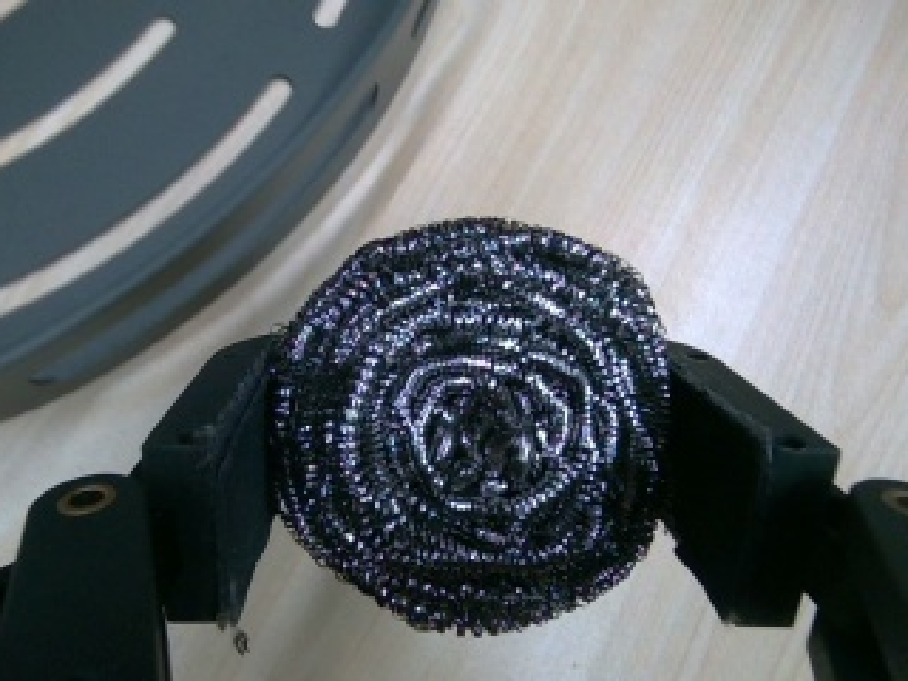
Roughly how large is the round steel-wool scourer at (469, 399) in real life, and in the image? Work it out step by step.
Physical size ≈ 5.6 cm
Edges: (469, 219), (469, 631)
Size in pixels = 631 - 219 = 412 px
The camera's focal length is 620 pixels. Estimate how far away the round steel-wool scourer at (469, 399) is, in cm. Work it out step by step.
Distance from the camera = focal length * physical size / size in pixels = 620 * 5.6 / 412 = 8.4 cm
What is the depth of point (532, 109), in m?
0.193
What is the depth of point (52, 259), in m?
0.170
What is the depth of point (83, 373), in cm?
15.4
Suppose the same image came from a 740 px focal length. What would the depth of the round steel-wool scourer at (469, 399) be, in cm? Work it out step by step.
Distance from the camera = focal length * physical size / size in pixels = 740 * 5.6 / 412 = 10.1 cm
